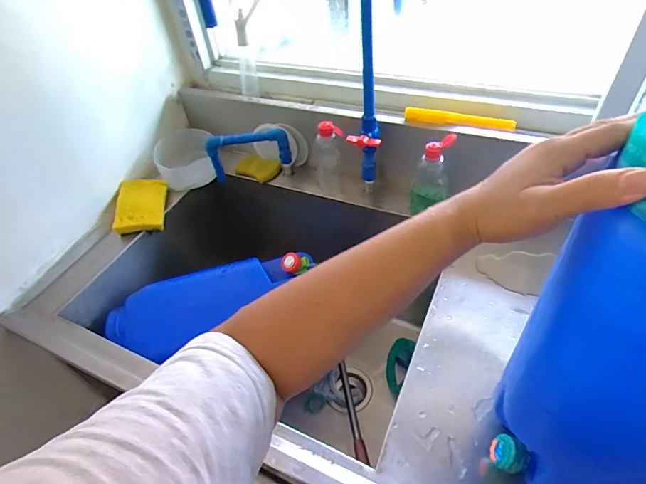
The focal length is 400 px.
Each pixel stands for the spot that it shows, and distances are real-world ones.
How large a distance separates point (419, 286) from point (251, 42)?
3.209ft

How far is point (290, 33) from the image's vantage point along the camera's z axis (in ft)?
3.92

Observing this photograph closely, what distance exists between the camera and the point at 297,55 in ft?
4.12

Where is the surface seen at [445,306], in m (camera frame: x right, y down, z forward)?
(0.198, 0.104, 0.648)

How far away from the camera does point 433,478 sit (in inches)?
19.09

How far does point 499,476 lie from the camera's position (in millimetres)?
499

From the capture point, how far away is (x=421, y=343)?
614 mm

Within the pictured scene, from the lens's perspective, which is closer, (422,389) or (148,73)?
(422,389)

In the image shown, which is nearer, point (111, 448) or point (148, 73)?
point (111, 448)

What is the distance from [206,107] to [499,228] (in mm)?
917

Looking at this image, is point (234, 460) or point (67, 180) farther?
point (67, 180)

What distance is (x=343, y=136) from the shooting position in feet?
2.65

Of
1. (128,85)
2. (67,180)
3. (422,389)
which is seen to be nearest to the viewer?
(422,389)

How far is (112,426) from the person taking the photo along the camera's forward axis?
0.22 meters

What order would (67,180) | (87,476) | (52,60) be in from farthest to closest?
(67,180) → (52,60) → (87,476)

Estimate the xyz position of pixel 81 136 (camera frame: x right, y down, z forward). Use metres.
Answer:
(-0.404, -0.177, 0.668)

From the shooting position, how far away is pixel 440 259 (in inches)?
12.72

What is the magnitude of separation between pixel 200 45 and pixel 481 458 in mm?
1011

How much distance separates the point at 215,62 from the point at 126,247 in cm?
51.1

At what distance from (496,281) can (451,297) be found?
0.10 m

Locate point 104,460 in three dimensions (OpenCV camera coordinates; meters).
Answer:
(-0.106, 0.106, 0.194)

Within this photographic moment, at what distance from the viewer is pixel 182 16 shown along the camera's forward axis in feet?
2.99

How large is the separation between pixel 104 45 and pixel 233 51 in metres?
0.42
